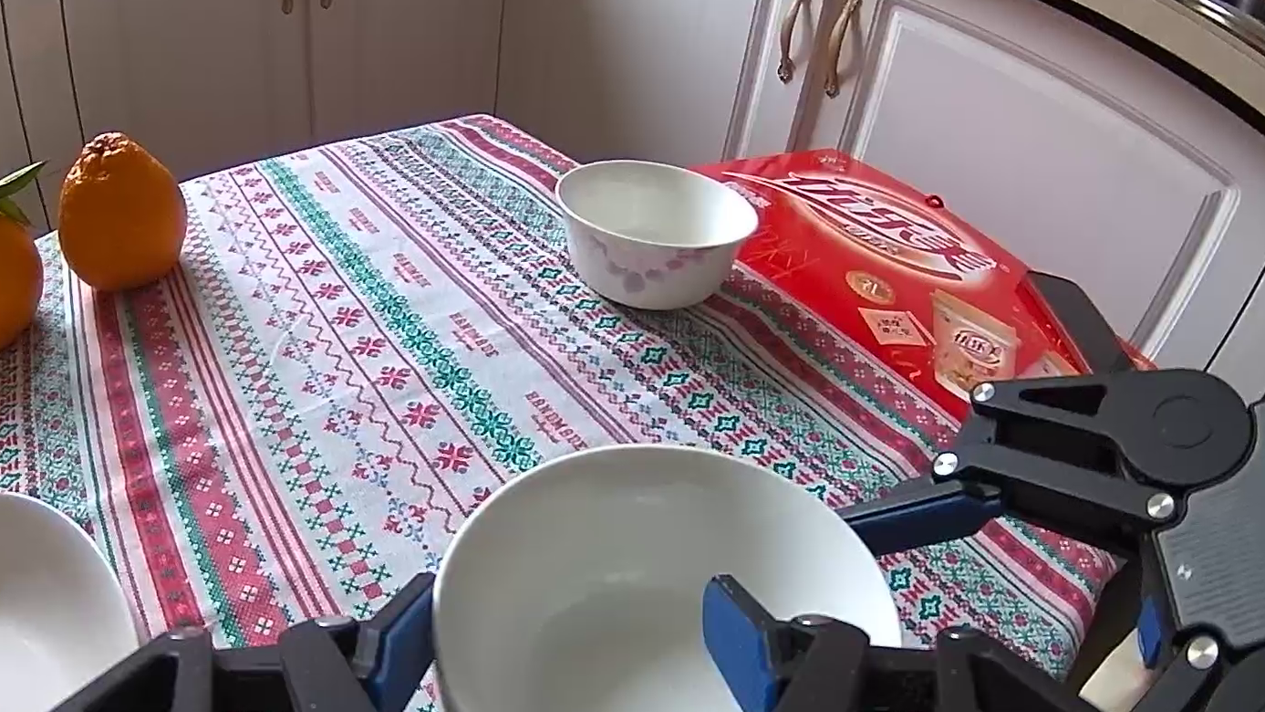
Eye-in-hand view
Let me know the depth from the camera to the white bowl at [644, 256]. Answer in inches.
12.6 in
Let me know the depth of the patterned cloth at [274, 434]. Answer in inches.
10.8 in
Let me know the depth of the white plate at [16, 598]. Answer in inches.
7.1 in
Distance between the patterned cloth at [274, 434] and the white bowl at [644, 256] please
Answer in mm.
190 mm
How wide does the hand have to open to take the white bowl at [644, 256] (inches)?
3.4 in
